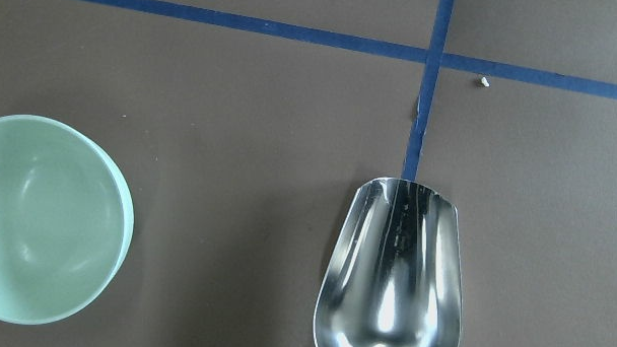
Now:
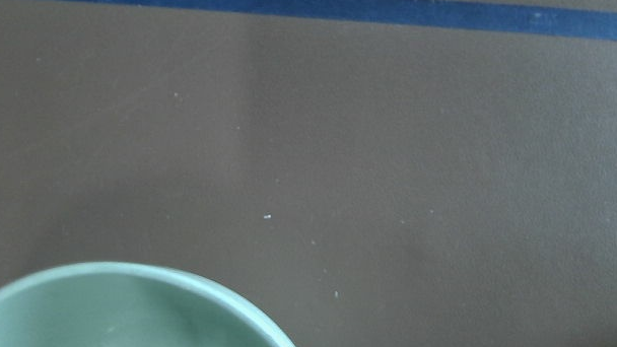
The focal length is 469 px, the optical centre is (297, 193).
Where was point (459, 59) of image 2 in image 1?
[226, 43]
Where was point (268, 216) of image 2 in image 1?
[124, 116]
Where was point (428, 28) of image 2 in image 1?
[213, 26]
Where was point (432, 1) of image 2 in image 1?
[216, 12]
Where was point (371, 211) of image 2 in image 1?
[177, 117]
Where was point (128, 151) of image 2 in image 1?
[54, 75]
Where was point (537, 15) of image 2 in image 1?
[266, 24]
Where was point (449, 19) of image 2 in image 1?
[223, 22]
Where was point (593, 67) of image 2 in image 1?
[291, 54]
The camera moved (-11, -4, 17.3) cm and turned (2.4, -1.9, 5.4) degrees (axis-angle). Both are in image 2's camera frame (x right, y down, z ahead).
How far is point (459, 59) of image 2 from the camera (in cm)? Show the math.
Same point in image 1: (226, 43)
Lens distortion: small
Corrected for the turn = (226, 43) rotated by (-2.4, 1.9, -5.4) degrees = (230, 71)
Parallax in x = 230 - 459 = -229 px
Pixels from centre = 230 - 297 = -67 px
Depth = (focal length * move right - pixels from centre * move ahead) / parallax = (469 * (-11) - (-67) * 17.3) / (-229) = (-5159 - (-1159.1)) / (-229) = -3999.9 / (-229) = 17.5 cm
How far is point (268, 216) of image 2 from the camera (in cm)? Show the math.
Same point in image 1: (124, 116)
Lens distortion: small
Corrected for the turn = (124, 116) rotated by (-2.4, 1.9, -5.4) degrees = (137, 152)
Parallax in x = 137 - 268 = -131 px
Pixels from centre = 137 - 297 = -160 px
Depth = (focal length * move right - pixels from centre * move ahead) / parallax = (469 * (-11) - (-160) * 17.3) / (-131) = (-5159 - (-2768)) / (-131) = -2391 / (-131) = 18.3 cm
